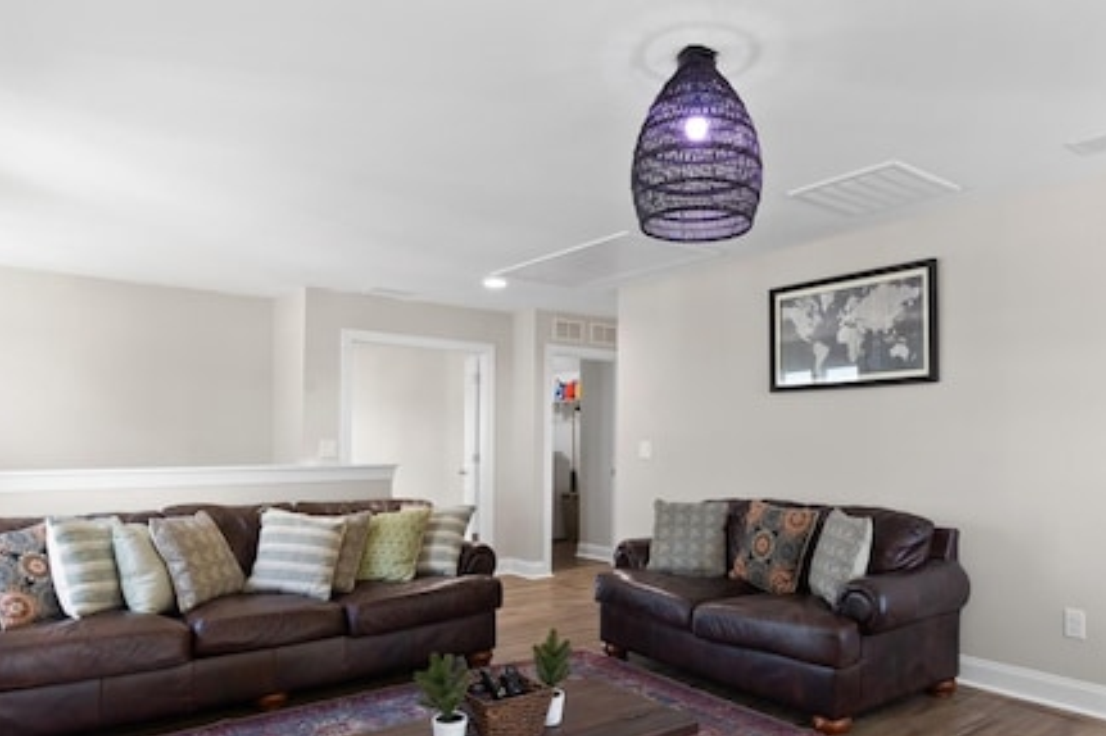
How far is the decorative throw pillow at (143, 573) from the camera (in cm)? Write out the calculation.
Opposite edges: (133, 521), (150, 614)
True size ≈ 40.4 cm
Size in pixels = √((150 − 133)² + (614 − 521)²) = 95 px
Focal length ≈ 790 px
Depth = focal length × true size / size in pixels = 790 × 40.4 / 95 = 336.0 cm
